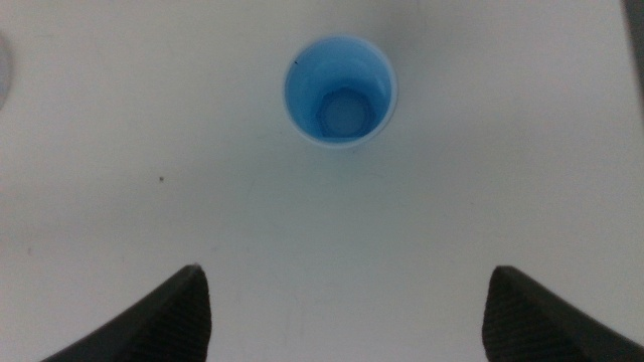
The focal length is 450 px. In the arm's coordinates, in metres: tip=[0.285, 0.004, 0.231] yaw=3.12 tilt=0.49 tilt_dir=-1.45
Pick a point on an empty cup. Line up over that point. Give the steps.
Empty cup: at (340, 93)
Spot straight below the gripper: (352, 267)
Gap right in the image ≈ -0.008 m
Gap up in the image ≈ 0.132 m
Image right, in the arm's axes = (cos(yaw), sin(yaw)) = (cos(3.12), sin(3.12)) = (-1.000, 0.022)
Image up, in the arm's axes = (-sin(yaw), cos(yaw)) = (-0.022, -1.000)
Move = gap right × image right + gap up × image up = -0.008 × (-1.000, 0.022) + 0.132 × (-0.022, -1.000) = (0.005, -0.132) m
Target = tip + move = (0.285, 0.004) + (0.005, -0.132) = (0.290, -0.128) m
Length of the move = √(0.005² + (-0.132)²) = 0.132 m
Already lined up (within 0.02 m)? 0.132 ≥ 0.02, so no
